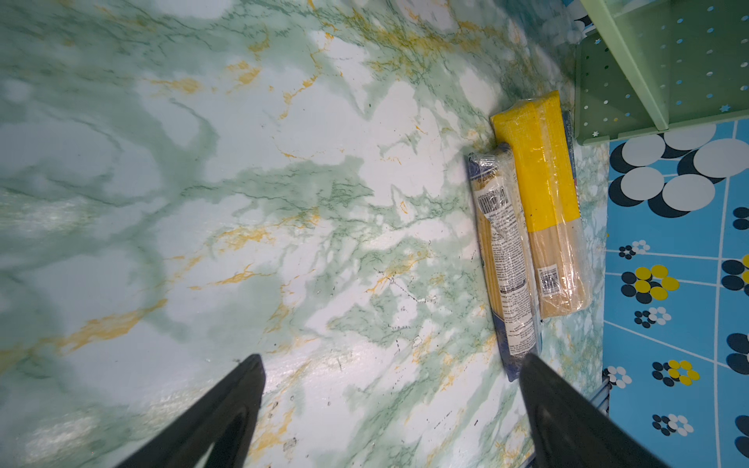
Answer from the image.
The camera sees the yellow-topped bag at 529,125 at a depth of 12 inches.
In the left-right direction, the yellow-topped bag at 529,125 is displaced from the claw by 6 inches right.
